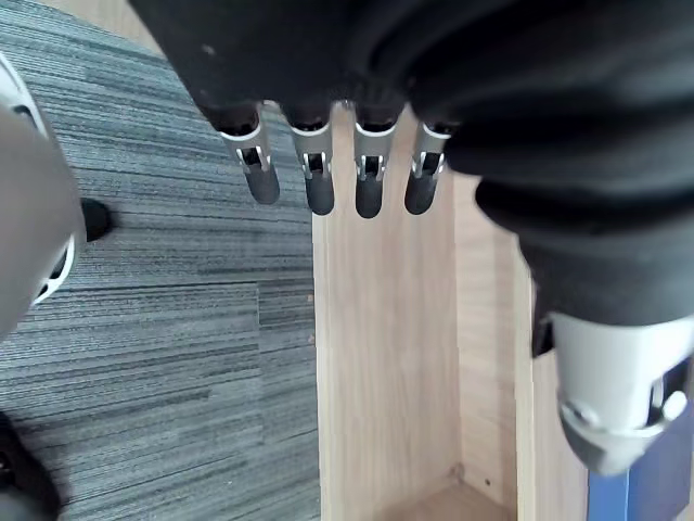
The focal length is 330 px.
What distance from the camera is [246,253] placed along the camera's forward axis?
609 millimetres

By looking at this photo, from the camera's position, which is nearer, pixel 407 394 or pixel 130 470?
pixel 130 470

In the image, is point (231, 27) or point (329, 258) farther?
point (329, 258)

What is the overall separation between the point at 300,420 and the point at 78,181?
0.556 meters

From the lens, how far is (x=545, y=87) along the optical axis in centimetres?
4.1

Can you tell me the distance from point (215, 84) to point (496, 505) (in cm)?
92.0

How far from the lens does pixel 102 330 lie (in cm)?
49.3

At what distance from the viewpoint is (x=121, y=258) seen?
0.508 metres

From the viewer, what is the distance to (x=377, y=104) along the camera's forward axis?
79mm

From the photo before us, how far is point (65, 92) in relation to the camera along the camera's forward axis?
18.66 inches

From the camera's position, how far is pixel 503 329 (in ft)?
2.308

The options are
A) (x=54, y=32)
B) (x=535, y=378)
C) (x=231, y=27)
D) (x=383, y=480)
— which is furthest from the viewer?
(x=383, y=480)

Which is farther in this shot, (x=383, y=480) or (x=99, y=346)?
(x=383, y=480)

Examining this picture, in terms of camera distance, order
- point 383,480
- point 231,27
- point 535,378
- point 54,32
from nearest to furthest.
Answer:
point 231,27, point 535,378, point 54,32, point 383,480

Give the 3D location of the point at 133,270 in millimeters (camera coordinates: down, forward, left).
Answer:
(0, 515, 347)

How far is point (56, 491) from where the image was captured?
460 mm

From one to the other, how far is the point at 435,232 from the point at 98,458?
73.3 centimetres

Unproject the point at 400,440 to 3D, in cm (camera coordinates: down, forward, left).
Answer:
(36.9, 71.6, -9.8)

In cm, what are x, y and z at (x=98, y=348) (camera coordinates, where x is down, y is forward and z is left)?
(11.7, 48.9, 38.3)

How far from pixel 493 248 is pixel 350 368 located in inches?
15.74

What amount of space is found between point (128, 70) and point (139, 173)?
0.161m

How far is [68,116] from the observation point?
0.476 m

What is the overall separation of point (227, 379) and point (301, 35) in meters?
0.625
